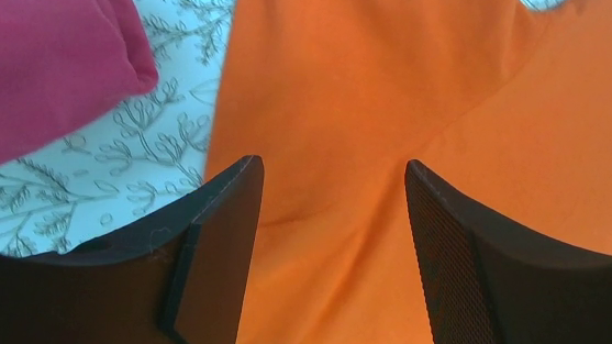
Ignoring sideways offset, the cloth located at 388,47 is ahead of the fingertips along the approach axis by 8.0 cm.
Lining my fingers up with the cloth located at 388,47 takes a sideways move of 2.8 cm to the right.
